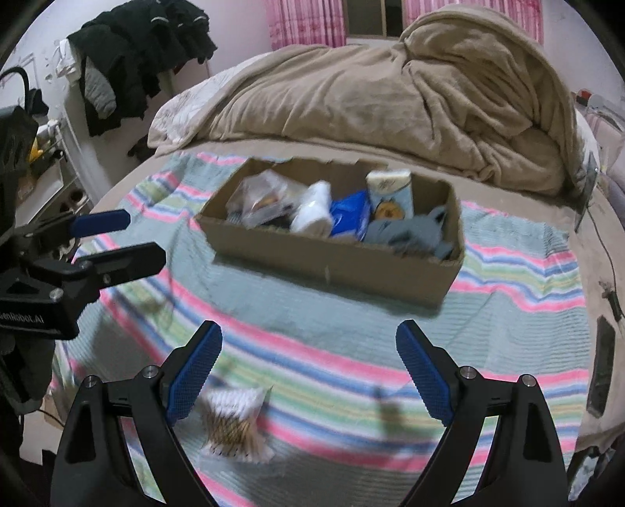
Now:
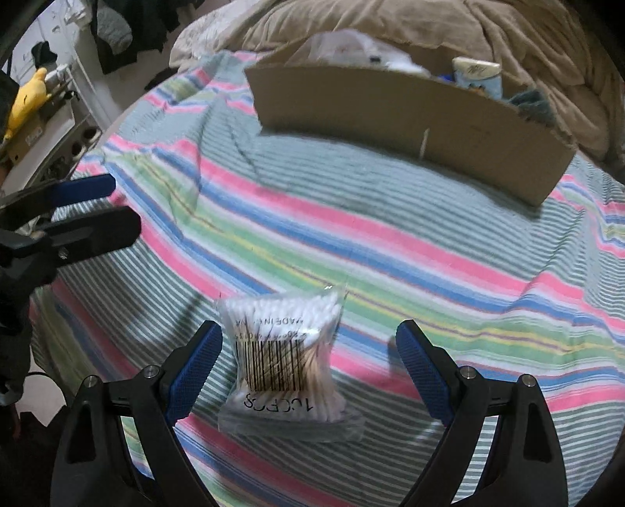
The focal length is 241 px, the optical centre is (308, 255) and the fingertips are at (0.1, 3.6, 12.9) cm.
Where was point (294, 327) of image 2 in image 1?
[234, 408]
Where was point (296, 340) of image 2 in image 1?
[235, 416]
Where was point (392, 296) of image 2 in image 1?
[303, 388]
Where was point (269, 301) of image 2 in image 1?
[220, 392]
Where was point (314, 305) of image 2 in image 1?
[247, 396]
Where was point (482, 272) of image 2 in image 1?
[371, 370]
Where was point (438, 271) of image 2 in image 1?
[336, 371]
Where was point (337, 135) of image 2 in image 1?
[268, 265]
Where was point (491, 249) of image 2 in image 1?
[378, 353]
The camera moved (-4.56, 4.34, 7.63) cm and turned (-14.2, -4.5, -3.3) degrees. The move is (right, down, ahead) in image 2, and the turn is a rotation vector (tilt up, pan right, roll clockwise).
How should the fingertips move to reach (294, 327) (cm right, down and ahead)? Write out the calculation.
Match in image 1: (234, 408)
Lens distortion: too large to triangulate
Depth: about 11.3 cm
Right of the camera = (x - centre x) * depth / focal length = (294 - 308) * 11.3 / 241 = -0.7 cm
Down from the camera = (y - centre y) * depth / focal length = (327 - 255) * 11.3 / 241 = 3.4 cm
Offset = (right, down, depth) - fingertips = (-0.7, 3.4, 11.3) - (0.1, 3.6, 12.9) = (-0.8, -0.2, -1.6) cm
Between the fingers? yes
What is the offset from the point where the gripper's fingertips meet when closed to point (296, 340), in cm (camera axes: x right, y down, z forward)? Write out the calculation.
Match in image 1: (235, 416)
Lens distortion: too large to triangulate
Depth: about 11.0 cm
Right of the camera: about -0.6 cm
Down from the camera: about 4.1 cm
Offset = (right, down, depth) - fingertips = (-0.6, 4.1, 11.0) - (0.1, 3.6, 12.9) = (-0.7, 0.5, -1.9) cm
Between the fingers? yes
